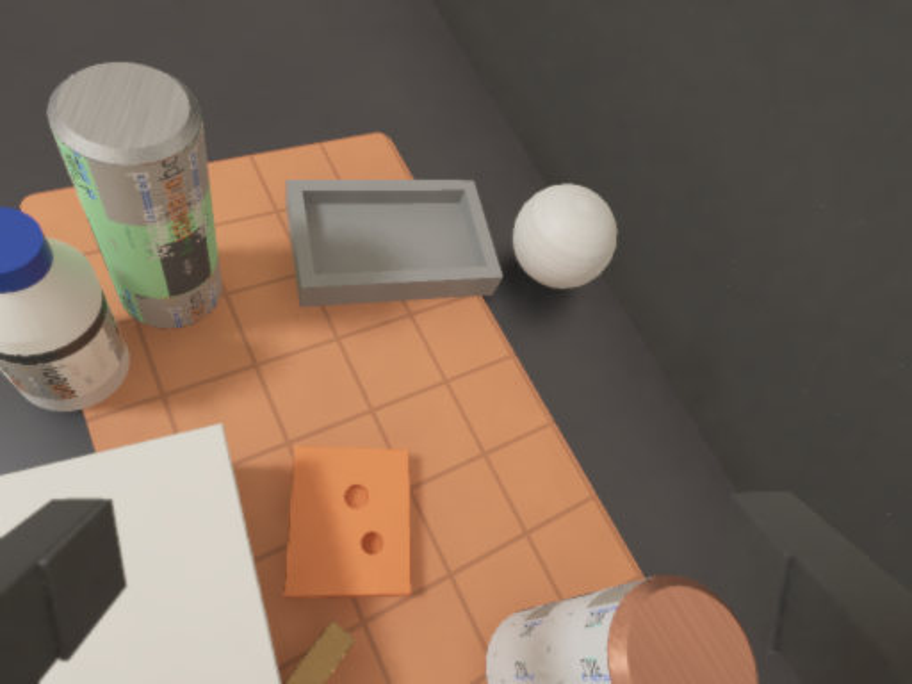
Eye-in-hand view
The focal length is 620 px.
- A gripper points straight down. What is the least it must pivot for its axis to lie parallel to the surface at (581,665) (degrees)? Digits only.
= 0
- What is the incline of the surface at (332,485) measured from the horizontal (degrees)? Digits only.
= 0
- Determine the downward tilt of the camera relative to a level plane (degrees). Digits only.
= 58
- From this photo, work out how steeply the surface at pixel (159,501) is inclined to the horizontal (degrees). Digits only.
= 0
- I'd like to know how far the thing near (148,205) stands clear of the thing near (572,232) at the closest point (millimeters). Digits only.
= 179
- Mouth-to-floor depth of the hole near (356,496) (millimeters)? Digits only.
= 6
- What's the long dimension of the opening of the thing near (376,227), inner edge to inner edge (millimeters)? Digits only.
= 106
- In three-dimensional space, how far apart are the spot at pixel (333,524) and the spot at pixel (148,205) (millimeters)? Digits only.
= 166
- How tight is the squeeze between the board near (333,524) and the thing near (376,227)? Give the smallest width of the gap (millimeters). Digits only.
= 88
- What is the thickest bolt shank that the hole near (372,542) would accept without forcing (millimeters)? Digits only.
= 11
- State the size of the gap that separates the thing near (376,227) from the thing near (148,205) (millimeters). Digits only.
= 42
